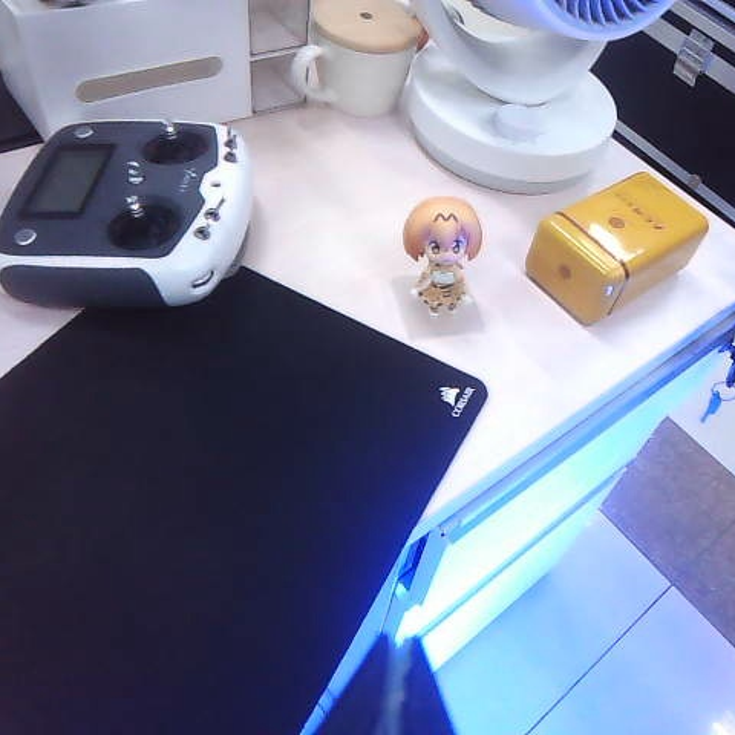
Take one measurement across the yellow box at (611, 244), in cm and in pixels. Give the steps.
Real span ≈ 14.4 cm
Edge pixels: (543, 287), (682, 200)
Span in the image = √((682 - 543)² + (287 - 200)²) = 164 px
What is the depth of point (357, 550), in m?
0.409
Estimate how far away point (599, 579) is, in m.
1.240
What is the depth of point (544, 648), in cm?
114.9
